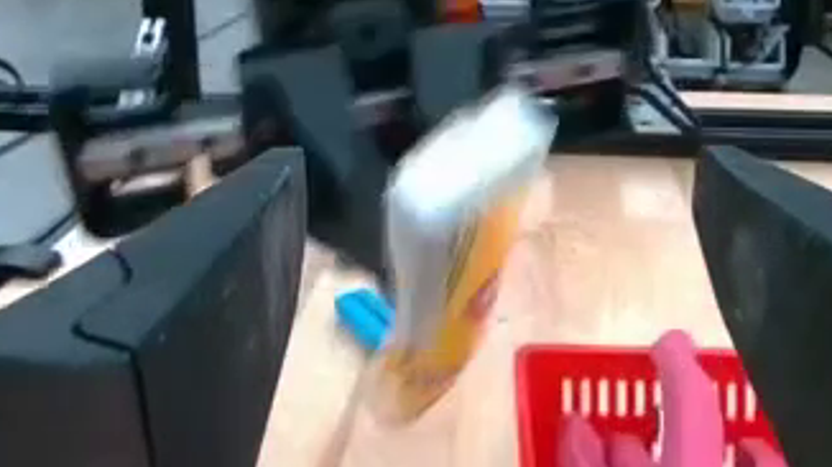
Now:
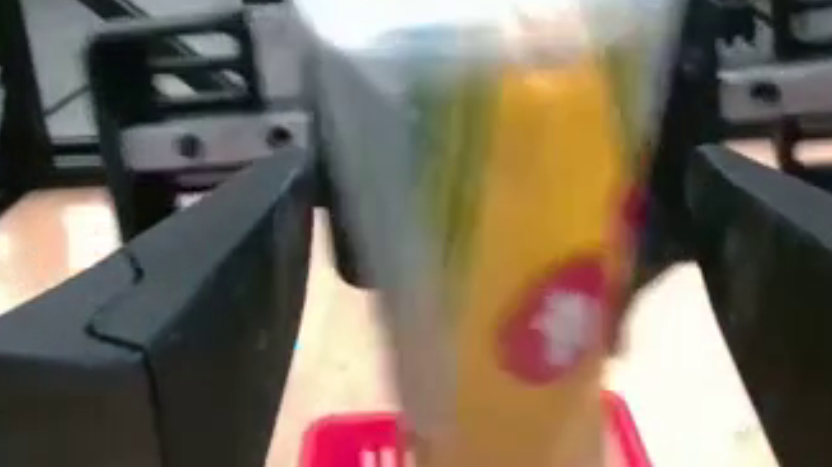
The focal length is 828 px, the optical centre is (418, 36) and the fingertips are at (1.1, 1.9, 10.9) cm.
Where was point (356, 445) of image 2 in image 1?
[559, 373]
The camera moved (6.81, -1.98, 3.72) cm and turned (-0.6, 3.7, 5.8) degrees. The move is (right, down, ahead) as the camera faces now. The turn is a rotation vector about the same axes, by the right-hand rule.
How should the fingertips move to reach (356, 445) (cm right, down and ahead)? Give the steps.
In image 1: (559, 373)
Lens distortion: small
Without the rotation = (559, 373) rotated by (0.6, -3.7, -5.8) degrees = (536, 347)
Shift in x = 536 - 356 = 180 px
Pixels from centre = 536 - 418 = 118 px
Depth = (focal length * move right - pixels from centre * move ahead) / shift = (828 * 6.81 - 118 * 3.72) / 180 = (5638.68 - 438.96) / 180 = 5199.72 / 180 = 28.9 cm
Right of the camera = (x - centre x) * depth / focal length = (356 - 418) * 28.9 / 828 = -2.2 cm
Down from the camera = (y - centre y) * depth / focal length = (445 - 36) * 28.9 / 828 = 14.3 cm
From the fingertips = (right, down, depth) - fingertips = (-2.2, 14.3, 28.9) - (1.1, 1.9, 10.9) = (-3.3, 12.4, 18.0) cm
Between the fingers? no
